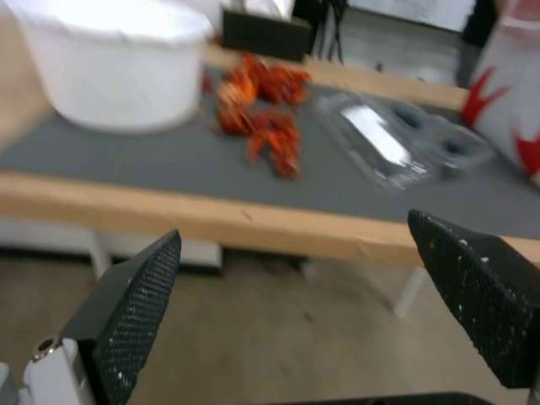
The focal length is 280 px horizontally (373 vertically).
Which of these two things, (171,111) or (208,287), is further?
(208,287)

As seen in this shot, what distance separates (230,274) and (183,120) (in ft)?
3.04

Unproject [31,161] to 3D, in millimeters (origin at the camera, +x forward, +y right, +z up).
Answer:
(265, -233, 33)

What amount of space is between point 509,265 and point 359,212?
0.739ft

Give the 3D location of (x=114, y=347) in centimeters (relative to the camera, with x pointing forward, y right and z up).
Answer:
(7.1, -4.0, -2.7)

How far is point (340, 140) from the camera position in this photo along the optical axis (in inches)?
16.35

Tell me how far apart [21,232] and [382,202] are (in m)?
1.36

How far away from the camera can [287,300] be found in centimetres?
120.5

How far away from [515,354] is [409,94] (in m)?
0.74

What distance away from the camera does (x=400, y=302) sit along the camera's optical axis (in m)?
1.23

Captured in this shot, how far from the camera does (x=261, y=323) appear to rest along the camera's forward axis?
1105mm

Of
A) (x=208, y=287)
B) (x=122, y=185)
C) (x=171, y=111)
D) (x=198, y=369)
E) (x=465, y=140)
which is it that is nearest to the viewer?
(x=122, y=185)

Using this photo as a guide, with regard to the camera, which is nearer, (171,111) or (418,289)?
(171,111)

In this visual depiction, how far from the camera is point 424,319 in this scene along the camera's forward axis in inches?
49.90

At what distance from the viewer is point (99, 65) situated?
0.927ft

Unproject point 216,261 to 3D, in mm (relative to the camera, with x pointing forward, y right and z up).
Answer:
(1202, -236, -183)

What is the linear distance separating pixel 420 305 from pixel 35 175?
1477 mm

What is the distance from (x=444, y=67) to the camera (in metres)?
3.04

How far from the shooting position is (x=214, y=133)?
370 mm

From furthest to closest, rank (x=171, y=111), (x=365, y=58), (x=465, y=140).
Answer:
(x=365, y=58), (x=465, y=140), (x=171, y=111)

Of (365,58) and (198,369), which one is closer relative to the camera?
(198,369)

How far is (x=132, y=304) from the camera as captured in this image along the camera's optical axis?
7.9 cm

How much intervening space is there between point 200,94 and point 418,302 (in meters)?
1.31
